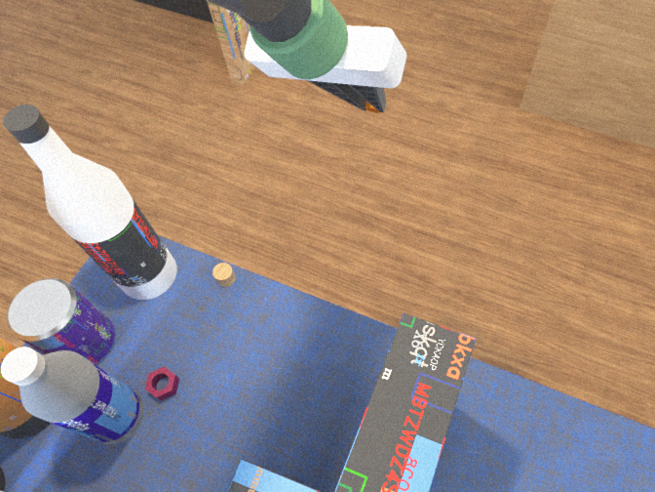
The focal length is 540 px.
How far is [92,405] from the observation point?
54.4 cm

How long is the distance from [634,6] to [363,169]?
0.852 meters

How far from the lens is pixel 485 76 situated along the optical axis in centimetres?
187.7

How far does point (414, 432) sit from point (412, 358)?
5.8 centimetres

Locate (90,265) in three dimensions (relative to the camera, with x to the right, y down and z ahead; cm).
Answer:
(-32.1, 2.6, 75.9)

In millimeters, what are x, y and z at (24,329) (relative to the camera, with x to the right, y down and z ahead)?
(-320, 88, 597)

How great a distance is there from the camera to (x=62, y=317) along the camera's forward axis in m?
0.600

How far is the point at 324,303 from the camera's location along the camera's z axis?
704mm

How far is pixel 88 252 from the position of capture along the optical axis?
0.623 m

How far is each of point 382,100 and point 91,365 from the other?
392 millimetres

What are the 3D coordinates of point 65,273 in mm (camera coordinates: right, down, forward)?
(-751, 80, 1613)

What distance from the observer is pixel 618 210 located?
5.161 feet

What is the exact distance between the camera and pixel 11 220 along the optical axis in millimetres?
1722

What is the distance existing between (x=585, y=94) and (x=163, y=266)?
1.446 meters

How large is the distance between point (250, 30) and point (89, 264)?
18.58 inches

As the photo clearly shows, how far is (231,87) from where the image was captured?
1.937m

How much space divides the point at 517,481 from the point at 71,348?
1.697ft

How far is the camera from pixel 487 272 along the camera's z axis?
1508mm
